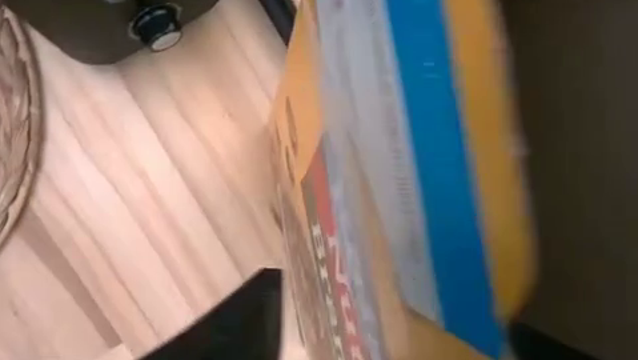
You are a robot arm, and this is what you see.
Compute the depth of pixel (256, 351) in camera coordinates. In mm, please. 68 mm
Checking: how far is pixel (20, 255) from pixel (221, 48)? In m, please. 0.237 m
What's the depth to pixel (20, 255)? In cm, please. 33.7 cm
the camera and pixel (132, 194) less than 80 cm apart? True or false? true
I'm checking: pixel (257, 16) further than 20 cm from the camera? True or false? true
